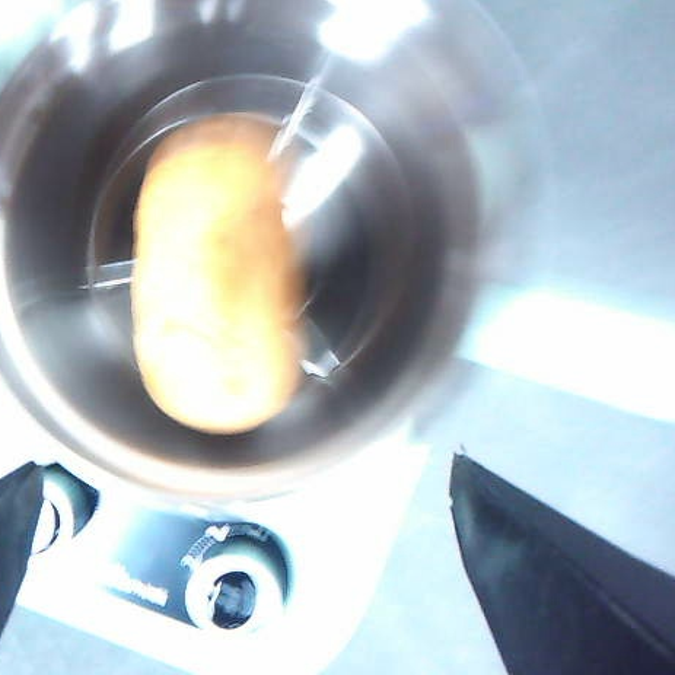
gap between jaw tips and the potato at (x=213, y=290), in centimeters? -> Approx. 7.5 centimeters.
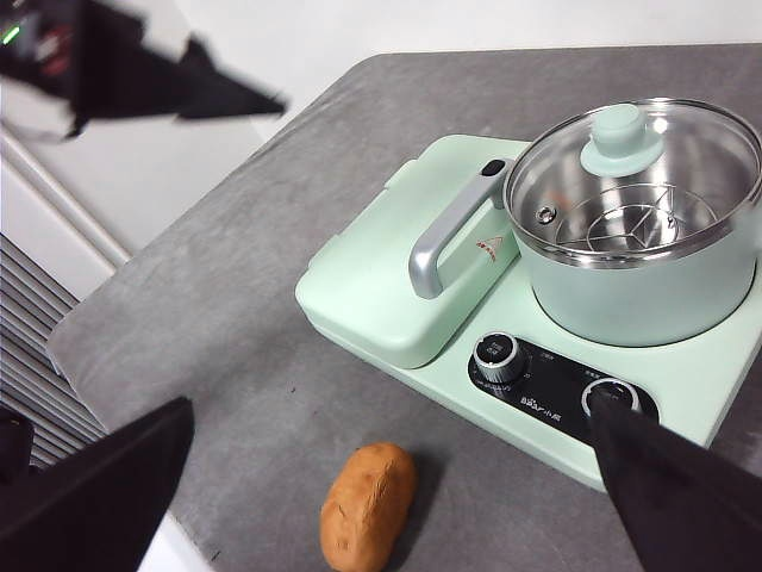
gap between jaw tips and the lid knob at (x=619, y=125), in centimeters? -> Approx. 27.2 centimeters.
